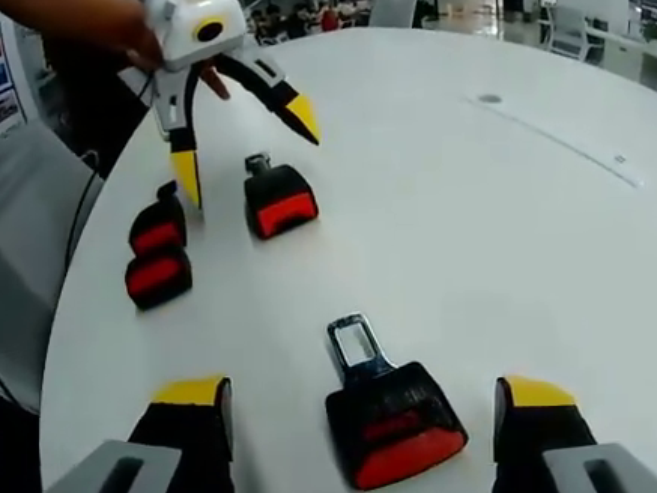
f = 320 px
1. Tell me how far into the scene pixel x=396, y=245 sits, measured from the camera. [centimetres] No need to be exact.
22 centimetres, roughly.
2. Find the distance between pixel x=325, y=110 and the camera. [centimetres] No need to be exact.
I'd say 46 centimetres.
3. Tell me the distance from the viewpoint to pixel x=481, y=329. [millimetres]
155 millimetres or so.
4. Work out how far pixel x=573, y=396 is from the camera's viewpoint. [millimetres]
Somewhere near 110 millimetres.
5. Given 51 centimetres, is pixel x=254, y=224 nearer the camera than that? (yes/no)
yes
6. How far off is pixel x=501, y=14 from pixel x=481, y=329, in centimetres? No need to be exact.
Approximately 617 centimetres.
